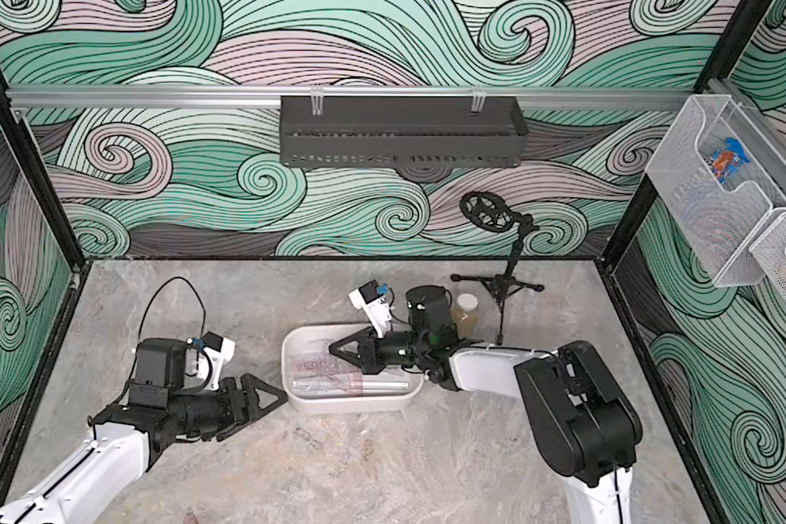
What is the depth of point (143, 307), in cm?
114.8
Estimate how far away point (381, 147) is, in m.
0.91
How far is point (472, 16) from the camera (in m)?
0.88
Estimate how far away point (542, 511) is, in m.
0.88
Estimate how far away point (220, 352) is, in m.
0.82
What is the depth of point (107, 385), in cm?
103.2
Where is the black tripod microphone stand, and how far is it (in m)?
(492, 212), 0.980 m
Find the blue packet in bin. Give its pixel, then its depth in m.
(724, 165), 0.857 m
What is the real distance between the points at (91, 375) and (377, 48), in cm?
77.2
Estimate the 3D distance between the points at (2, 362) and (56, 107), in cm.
46.5
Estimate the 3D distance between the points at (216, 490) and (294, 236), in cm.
56.8
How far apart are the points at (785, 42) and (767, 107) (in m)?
0.09
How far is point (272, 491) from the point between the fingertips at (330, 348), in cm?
25.8
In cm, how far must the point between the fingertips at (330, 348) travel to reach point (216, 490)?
30.1
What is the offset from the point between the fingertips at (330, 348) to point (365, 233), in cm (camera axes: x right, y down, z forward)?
8.1, -23.3, 23.7
